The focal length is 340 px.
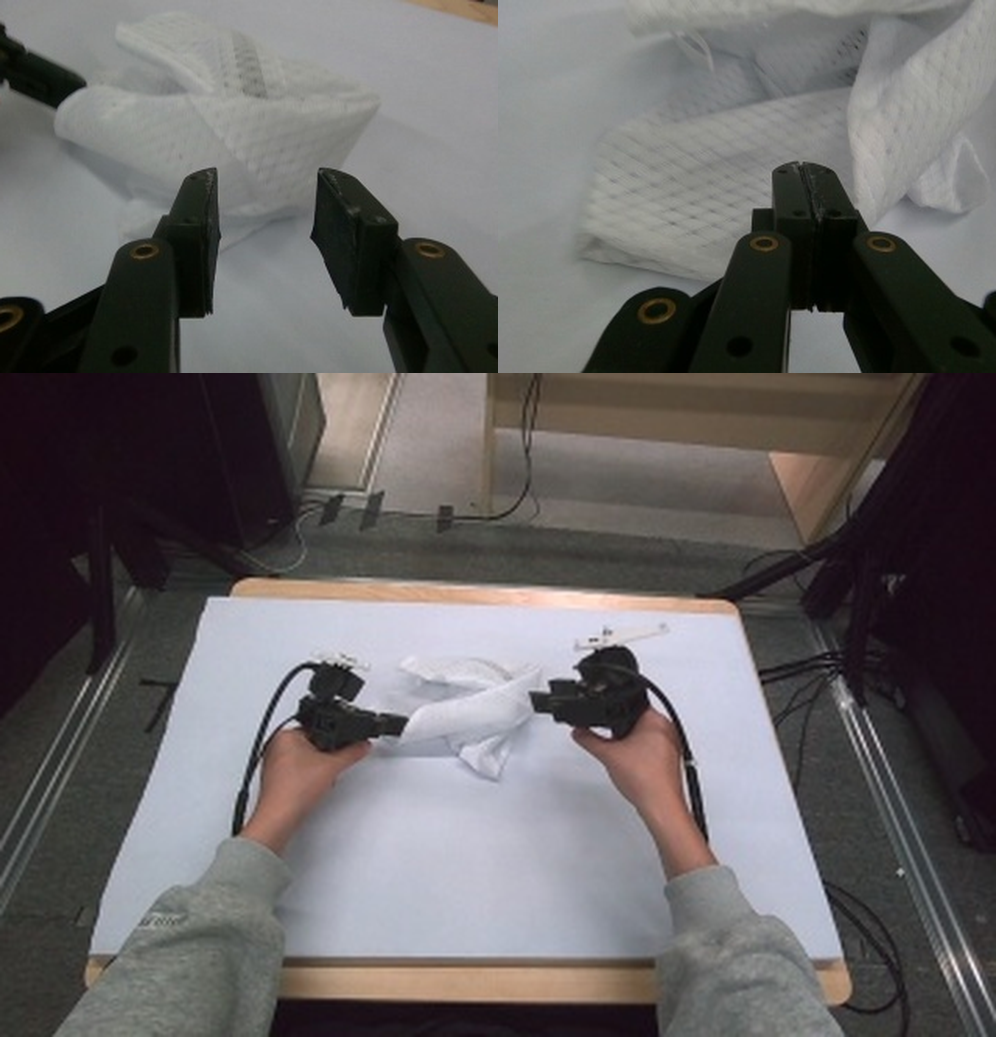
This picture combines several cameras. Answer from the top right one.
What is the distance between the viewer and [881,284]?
0.06 meters

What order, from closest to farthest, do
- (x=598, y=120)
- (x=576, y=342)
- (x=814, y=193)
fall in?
(x=814, y=193), (x=576, y=342), (x=598, y=120)

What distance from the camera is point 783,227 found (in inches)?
3.03

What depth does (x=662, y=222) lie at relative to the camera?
0.13 m

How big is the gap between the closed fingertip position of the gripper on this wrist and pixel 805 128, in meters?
0.07

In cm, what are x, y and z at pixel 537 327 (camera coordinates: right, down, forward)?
(-6.6, 4.5, 11.0)

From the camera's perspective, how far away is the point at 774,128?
0.17m

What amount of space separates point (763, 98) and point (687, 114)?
0.04m

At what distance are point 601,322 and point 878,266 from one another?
0.314 feet

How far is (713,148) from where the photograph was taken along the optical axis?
0.501 feet

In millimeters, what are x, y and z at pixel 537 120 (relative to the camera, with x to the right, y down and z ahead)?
(-83, -26, 138)

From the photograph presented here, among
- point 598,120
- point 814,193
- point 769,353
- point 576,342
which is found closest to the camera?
point 769,353

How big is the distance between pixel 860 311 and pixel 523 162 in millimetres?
128

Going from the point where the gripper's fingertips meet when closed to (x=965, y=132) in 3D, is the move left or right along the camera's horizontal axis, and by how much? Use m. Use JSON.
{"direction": "right", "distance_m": 0.131}

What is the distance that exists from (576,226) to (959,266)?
18.1 cm

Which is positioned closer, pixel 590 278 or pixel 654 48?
pixel 590 278

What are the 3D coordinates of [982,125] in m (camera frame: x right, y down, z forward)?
(0.167, -0.044, 0.228)

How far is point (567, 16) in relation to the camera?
0.16m

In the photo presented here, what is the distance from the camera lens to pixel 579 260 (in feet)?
0.40

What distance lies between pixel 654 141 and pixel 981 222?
0.18 metres

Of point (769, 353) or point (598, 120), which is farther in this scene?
point (598, 120)

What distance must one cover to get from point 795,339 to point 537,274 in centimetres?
9.5

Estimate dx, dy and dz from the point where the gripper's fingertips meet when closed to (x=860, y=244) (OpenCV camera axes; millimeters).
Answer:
(7, 10, -43)

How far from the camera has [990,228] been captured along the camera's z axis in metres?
0.19

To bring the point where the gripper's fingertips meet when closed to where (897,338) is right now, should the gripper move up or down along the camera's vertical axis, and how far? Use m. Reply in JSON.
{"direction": "down", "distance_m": 0.021}

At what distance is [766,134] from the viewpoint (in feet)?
0.53

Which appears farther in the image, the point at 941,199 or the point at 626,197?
the point at 941,199
